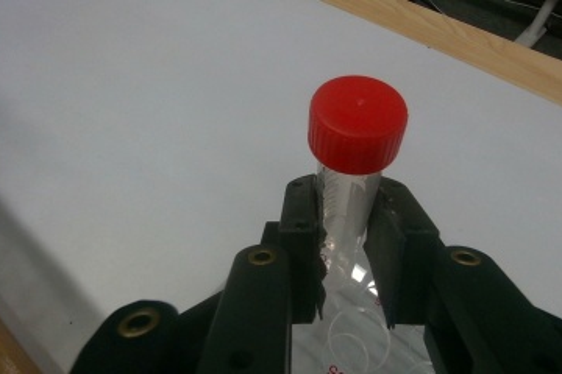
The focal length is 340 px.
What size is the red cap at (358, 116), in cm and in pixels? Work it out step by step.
Physical size ≈ 1.8 cm
Endpoints: (358, 77), (358, 173)
Apparent size = 173 - 77 = 96 px
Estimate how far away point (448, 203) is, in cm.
20.7
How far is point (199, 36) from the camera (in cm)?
30.3
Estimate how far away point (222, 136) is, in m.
0.235
